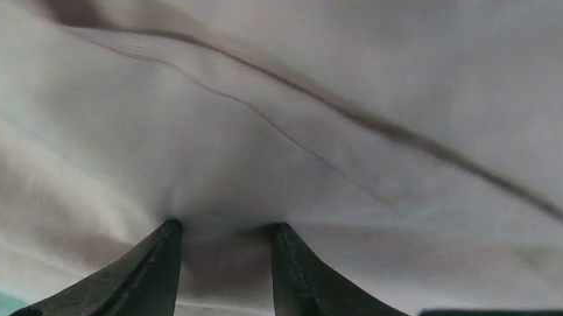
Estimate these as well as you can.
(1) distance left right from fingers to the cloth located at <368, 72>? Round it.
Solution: Close to 0.04 metres right.
